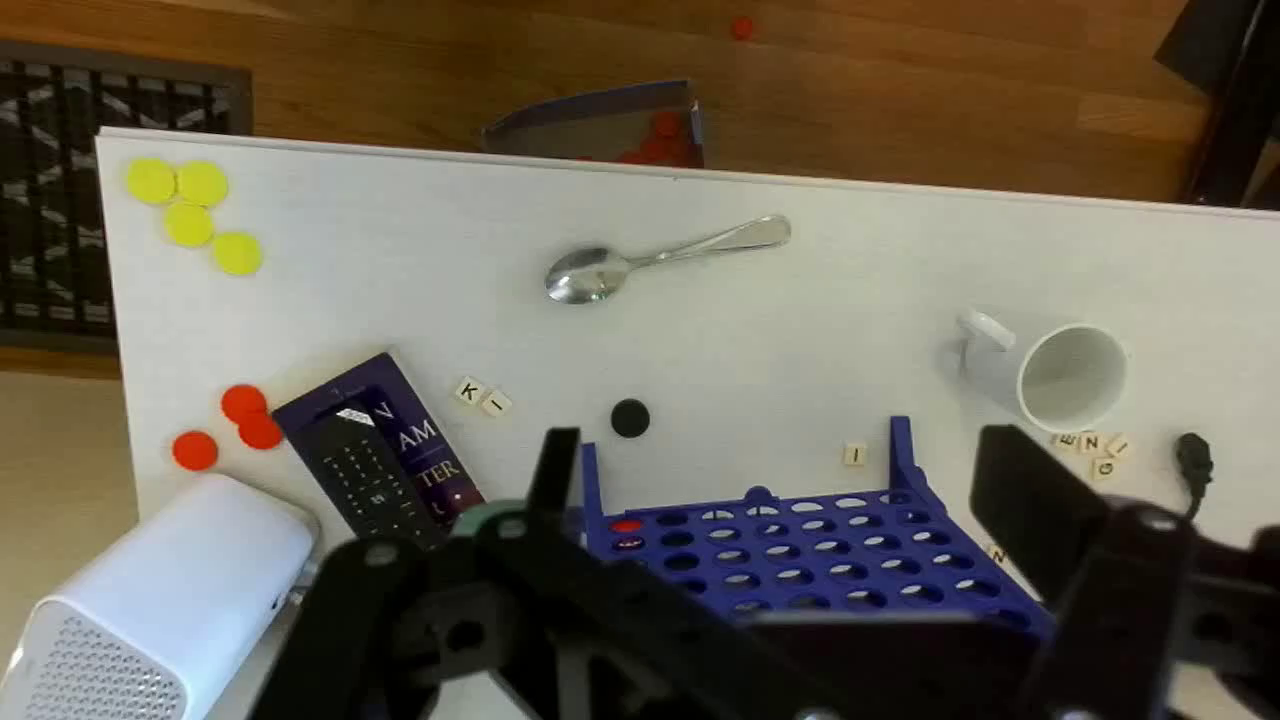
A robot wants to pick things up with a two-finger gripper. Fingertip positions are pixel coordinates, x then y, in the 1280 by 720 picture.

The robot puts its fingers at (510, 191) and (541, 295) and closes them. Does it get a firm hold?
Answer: No

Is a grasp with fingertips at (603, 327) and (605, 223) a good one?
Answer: Yes

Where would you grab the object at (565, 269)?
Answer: [[576, 231], [583, 322]]

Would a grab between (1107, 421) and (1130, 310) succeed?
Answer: No

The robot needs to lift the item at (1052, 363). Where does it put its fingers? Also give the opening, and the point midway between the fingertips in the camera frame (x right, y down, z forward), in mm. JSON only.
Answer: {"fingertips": [[1033, 428], [1049, 314]], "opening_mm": 90, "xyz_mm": [301, 6, 558]}

